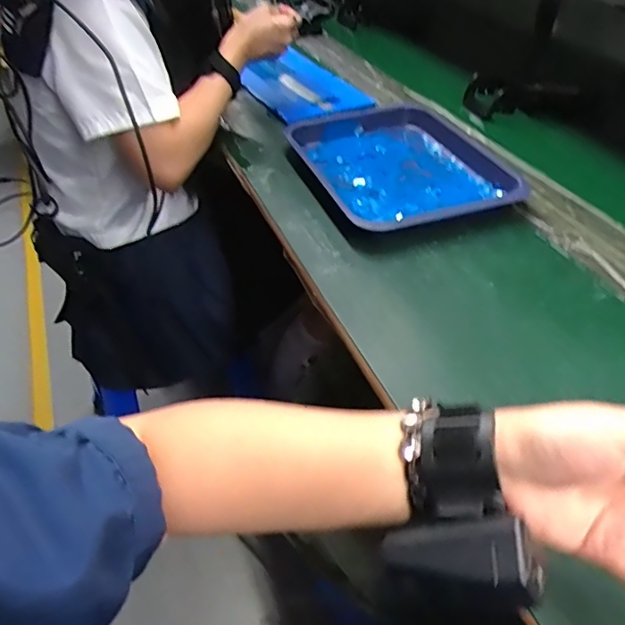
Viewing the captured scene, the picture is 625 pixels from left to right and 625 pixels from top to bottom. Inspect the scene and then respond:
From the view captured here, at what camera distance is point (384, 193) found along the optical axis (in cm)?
62.2

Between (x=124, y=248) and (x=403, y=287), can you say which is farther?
(x=124, y=248)

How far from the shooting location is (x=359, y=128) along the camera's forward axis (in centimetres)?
71.5

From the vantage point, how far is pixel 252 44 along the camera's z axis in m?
0.657

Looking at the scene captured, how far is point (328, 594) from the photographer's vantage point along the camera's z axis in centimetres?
93.5

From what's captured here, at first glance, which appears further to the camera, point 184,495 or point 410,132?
point 410,132

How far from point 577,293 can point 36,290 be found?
65.4 cm

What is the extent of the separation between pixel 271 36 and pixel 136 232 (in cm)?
30.6

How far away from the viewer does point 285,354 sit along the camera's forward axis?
3.539 feet

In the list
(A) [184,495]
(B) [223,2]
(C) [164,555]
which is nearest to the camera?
(A) [184,495]

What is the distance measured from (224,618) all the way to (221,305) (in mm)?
538

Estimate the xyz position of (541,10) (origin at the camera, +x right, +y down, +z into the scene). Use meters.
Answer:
(0.619, -0.817, 1.456)

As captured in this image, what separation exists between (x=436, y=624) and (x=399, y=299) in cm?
45.2

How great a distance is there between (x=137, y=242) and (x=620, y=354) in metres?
0.592

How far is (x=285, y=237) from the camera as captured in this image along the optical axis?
566 millimetres

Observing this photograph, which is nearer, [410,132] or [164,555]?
[410,132]

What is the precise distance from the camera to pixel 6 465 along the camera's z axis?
0.226 meters

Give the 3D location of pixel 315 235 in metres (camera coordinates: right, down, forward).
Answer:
(0.003, -0.080, 0.556)

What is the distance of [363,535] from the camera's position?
724mm

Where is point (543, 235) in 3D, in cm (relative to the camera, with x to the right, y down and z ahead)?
(23.9, -8.0, 55.7)

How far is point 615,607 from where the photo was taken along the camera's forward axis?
304 millimetres

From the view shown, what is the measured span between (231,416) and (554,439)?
6.60 inches

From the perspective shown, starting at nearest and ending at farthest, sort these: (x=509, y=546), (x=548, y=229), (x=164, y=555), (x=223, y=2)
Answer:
(x=509, y=546) < (x=548, y=229) < (x=223, y=2) < (x=164, y=555)
